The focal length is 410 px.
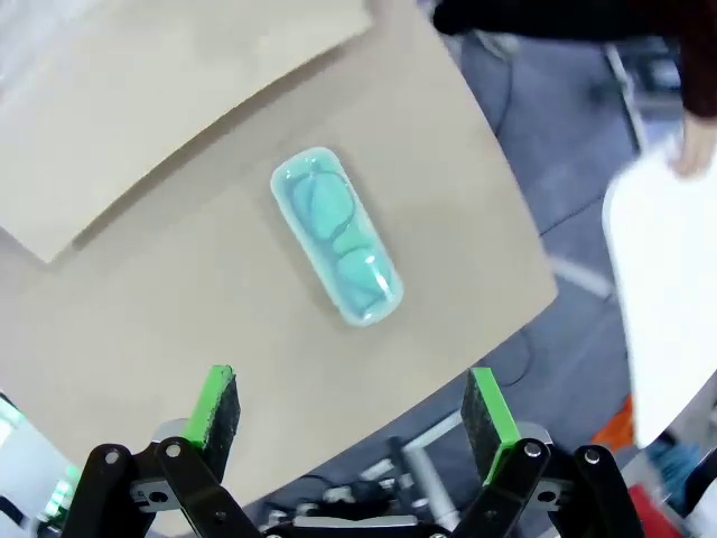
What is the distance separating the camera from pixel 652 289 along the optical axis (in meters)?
0.493

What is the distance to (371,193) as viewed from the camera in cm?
35.7

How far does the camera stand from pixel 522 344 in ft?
5.203

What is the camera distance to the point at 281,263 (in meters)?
0.358

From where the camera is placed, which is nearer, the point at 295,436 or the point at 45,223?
the point at 45,223

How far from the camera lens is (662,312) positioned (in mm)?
515

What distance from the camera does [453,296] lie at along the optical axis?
0.409 m

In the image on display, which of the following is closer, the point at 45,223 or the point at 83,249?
the point at 45,223

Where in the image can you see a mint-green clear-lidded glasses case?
(336, 235)

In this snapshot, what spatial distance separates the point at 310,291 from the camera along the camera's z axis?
37.1 cm

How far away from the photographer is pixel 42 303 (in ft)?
1.020

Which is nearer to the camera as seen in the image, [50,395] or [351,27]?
[351,27]

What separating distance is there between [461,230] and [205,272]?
0.805 ft

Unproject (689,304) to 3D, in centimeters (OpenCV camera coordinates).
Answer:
(57.7, 4.8, 53.6)

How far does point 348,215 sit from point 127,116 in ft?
0.632

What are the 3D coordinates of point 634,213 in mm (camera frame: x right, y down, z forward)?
(364, -84, 443)

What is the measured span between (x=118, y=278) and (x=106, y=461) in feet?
0.975

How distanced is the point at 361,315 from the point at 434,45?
0.259 m
